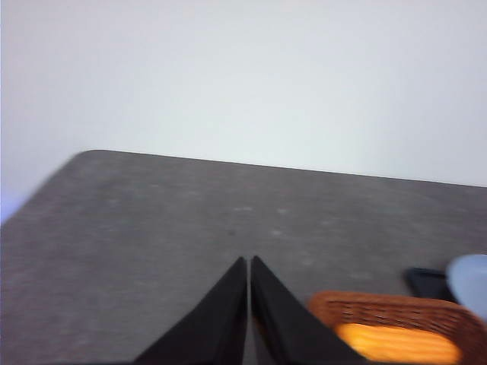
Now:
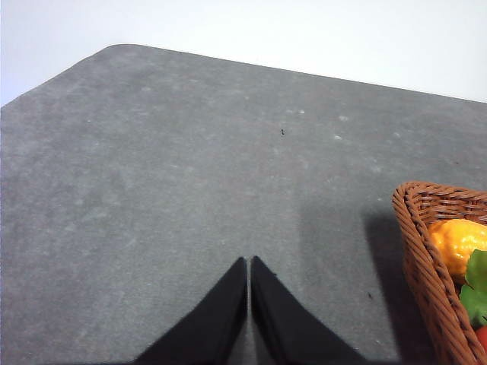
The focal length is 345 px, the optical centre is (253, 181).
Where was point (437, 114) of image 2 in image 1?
[359, 197]
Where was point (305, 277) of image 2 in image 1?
out of view
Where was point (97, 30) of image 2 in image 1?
[64, 139]
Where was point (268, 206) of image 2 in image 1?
hidden
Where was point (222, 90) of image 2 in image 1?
[179, 194]
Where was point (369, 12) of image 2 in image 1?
[297, 117]
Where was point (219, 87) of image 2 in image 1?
[176, 190]
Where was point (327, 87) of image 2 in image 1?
[269, 177]
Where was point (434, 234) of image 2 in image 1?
hidden
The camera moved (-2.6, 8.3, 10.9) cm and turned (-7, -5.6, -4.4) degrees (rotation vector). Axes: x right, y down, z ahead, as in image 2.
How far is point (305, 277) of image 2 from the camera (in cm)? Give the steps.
Same point in image 1: out of view, so can't triangulate
Depth by eye ≈ 27.6 cm
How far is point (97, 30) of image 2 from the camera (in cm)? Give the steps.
Same point in image 1: (64, 139)
Lens distortion: small
Corrected for the turn = (64, 139) rotated by (7, 5.6, 4.4) degrees = (107, 85)
Disparity in y = 85 − 30 = 55 px
Pixels from centre = 85 − 181 = -96 px
Depth = (focal length × move down − pixels from centre × move ahead) / disparity = (345 × 8.3 − (-96) × 10.9) / 55 = (2863.5 − (-1046.4)) / 55 = 3909.9 / 55 = 71.1 cm
